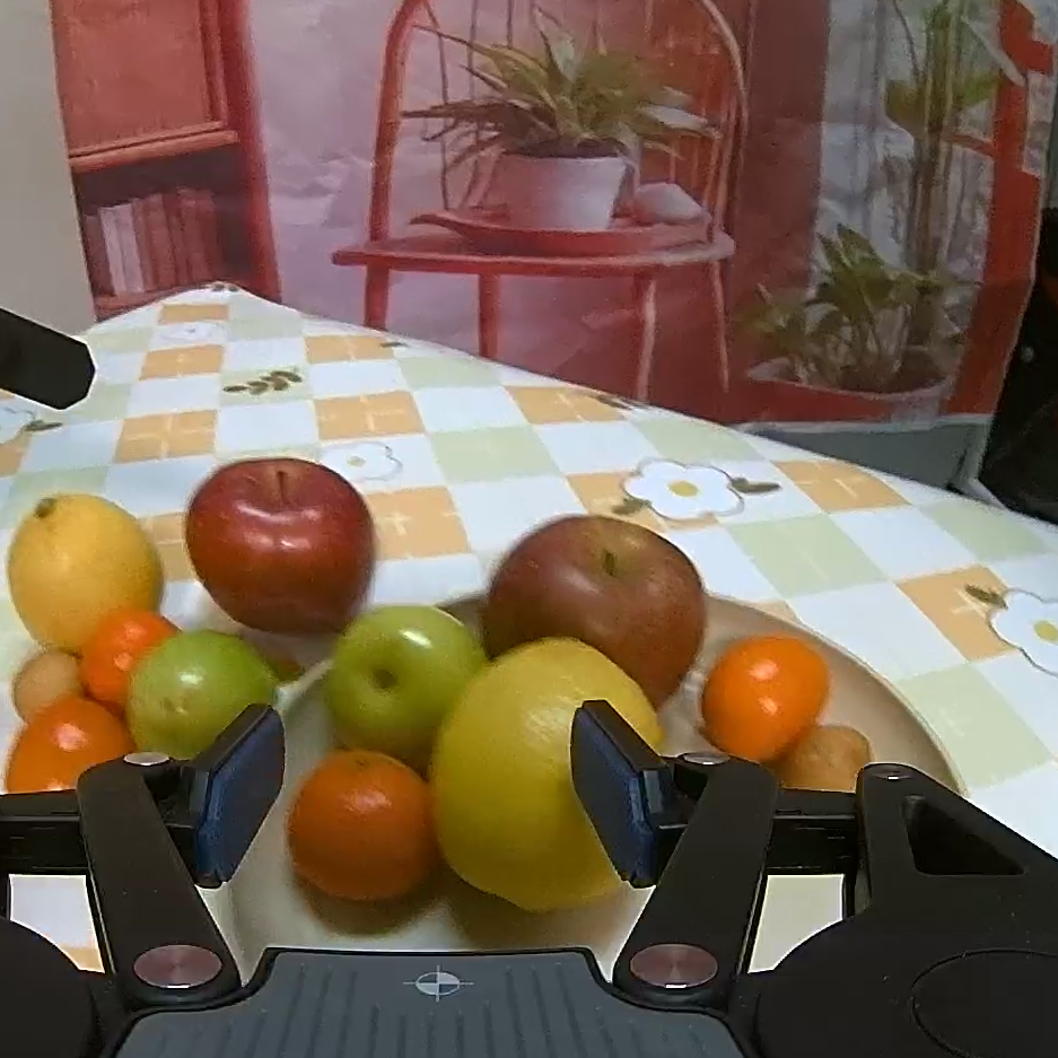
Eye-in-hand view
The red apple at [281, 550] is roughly 6 cm across.
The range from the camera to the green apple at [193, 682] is 22 cm.
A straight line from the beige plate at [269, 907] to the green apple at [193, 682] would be 6 cm long.
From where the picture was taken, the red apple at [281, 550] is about 27 cm away.
